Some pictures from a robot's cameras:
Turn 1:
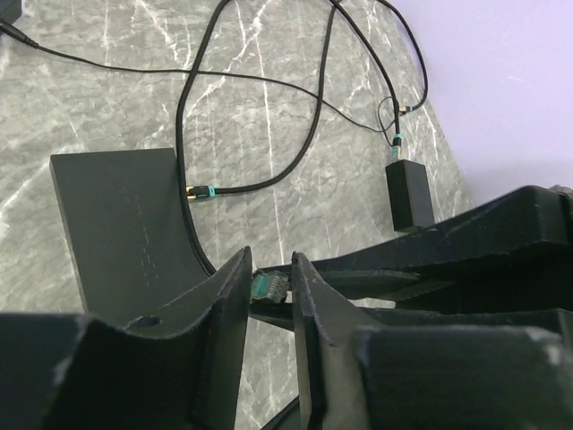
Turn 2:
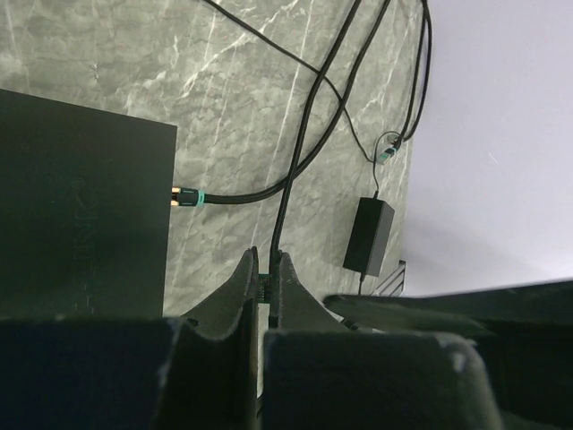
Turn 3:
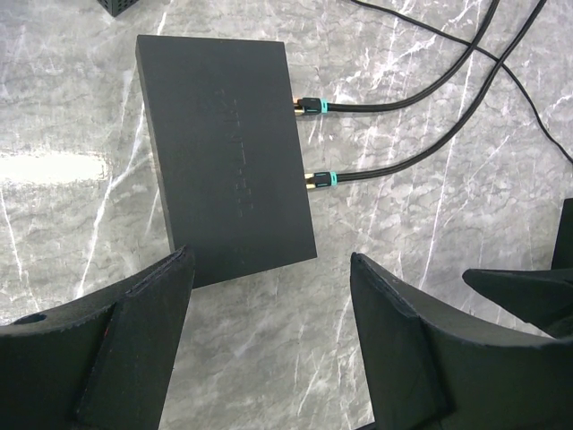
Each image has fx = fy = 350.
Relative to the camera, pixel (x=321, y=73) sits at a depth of 29.2 cm.
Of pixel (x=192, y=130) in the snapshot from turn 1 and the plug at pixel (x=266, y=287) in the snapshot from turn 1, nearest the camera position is the plug at pixel (x=266, y=287) in the snapshot from turn 1.
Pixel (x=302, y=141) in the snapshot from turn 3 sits 28.3 cm from the camera.
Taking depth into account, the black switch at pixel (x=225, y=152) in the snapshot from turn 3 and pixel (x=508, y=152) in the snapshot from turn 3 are 34.6 cm apart.
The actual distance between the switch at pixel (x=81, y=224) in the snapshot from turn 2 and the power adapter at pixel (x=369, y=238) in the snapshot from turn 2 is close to 38.2 cm.
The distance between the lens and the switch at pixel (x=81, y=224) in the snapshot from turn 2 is 16.9 cm.
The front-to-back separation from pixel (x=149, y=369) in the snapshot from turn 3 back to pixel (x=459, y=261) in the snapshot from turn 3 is 25.9 cm.
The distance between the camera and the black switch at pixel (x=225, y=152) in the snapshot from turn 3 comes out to 22.9 cm.
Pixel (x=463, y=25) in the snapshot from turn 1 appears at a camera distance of 63.2 cm.
